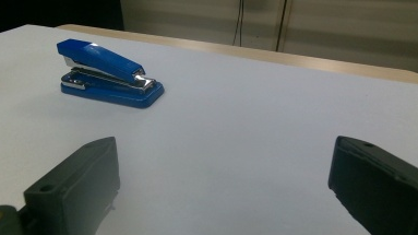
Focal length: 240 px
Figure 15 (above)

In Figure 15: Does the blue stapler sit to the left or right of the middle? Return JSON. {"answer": "left"}
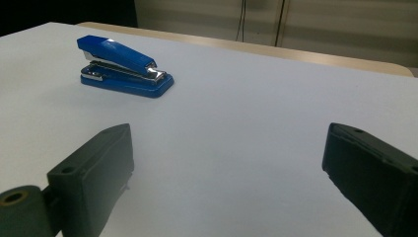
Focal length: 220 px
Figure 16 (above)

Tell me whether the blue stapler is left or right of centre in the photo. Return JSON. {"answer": "left"}
